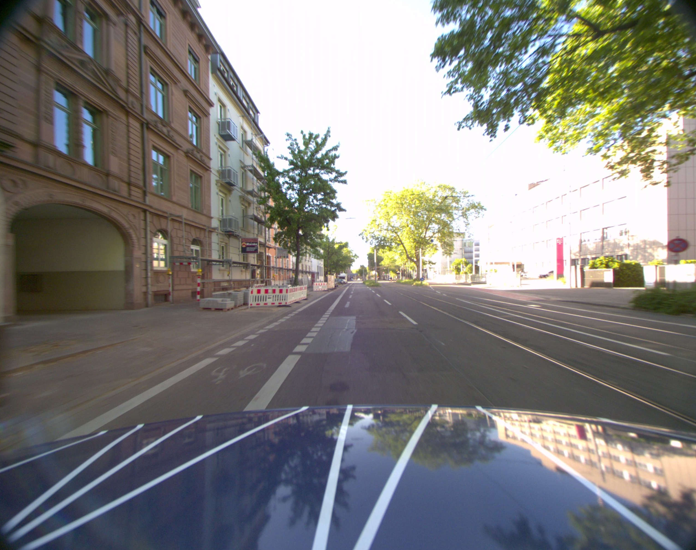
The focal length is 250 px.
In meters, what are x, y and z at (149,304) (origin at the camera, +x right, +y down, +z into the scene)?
(-8.97, 1.33, 11.46)

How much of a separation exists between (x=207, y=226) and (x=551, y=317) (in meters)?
18.1

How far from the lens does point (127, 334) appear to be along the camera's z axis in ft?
23.8

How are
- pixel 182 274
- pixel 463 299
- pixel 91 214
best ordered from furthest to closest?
1. pixel 463 299
2. pixel 182 274
3. pixel 91 214

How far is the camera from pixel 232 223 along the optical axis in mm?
17540

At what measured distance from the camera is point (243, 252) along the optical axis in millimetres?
17767

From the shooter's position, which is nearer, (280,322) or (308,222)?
(280,322)

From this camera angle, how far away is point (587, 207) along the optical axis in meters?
49.8

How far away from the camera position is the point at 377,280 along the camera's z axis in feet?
145

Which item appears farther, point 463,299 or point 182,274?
point 463,299

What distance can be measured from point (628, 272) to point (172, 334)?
39.5 meters

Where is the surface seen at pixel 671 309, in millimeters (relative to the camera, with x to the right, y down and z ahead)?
(12270, 1302, 9290)

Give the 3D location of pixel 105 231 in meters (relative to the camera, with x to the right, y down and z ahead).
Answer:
(-10.24, -1.82, 10.79)

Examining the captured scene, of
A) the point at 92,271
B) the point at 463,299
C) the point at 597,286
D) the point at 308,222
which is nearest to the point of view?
the point at 92,271

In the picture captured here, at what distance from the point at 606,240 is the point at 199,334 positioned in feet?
214

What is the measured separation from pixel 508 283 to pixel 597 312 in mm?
27236

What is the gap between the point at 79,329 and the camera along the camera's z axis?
24.5ft

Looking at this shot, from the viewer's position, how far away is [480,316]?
351 inches

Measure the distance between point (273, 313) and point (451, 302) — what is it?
31.0ft

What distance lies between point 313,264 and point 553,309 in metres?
47.8

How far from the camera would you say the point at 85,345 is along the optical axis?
19.7ft

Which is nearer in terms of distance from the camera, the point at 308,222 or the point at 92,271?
the point at 92,271

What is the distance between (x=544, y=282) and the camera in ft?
107
